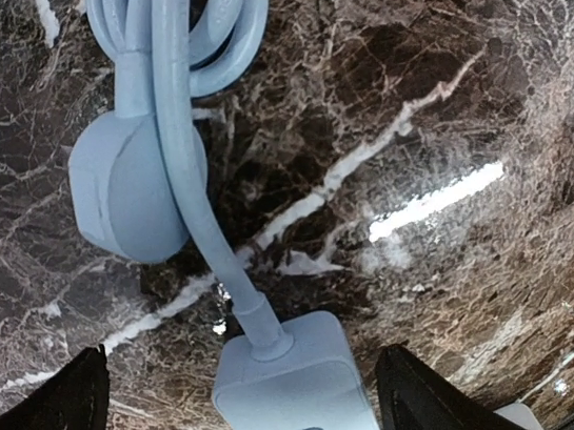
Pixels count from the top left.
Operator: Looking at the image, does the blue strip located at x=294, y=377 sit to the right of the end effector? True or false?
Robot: true
